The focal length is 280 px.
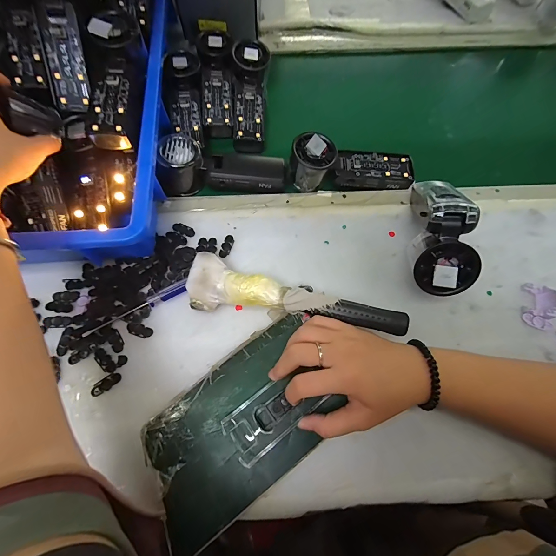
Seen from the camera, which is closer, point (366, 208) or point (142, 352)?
point (142, 352)

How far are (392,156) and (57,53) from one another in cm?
42.0

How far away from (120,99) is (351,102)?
0.771m

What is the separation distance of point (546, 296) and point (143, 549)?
16.98 inches

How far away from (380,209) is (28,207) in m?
0.414

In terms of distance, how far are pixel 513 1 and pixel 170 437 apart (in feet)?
2.997

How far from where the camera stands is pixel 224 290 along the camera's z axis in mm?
289

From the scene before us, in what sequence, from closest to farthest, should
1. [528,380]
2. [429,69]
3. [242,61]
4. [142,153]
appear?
[528,380] → [142,153] → [242,61] → [429,69]

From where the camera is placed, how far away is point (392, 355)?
0.817ft

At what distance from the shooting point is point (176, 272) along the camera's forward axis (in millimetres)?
329

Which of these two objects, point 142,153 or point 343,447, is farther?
point 142,153

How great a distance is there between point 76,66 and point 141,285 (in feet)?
0.876

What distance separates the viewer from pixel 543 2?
496mm

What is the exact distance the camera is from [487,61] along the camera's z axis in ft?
1.984

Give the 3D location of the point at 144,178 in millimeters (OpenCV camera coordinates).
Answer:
(-141, -105, 297)

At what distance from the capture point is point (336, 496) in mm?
252

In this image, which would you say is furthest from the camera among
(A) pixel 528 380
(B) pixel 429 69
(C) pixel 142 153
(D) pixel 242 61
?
(B) pixel 429 69

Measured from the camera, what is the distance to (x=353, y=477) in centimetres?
25.6

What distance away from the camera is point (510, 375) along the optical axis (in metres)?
0.258

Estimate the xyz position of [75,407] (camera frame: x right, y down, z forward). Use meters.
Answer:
(-0.200, 0.127, 0.279)

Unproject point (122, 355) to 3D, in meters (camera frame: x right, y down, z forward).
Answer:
(-0.163, 0.082, 0.296)

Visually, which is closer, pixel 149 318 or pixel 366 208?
pixel 149 318

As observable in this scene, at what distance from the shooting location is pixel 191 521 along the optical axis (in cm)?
22.9
